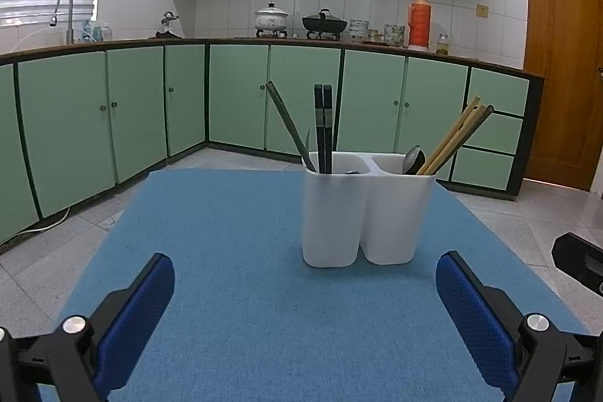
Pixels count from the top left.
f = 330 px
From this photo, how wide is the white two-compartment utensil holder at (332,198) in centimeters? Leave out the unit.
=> 6.9
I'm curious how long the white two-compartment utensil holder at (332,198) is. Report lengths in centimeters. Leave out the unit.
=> 13.5
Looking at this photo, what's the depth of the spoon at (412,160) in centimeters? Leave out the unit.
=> 37.9
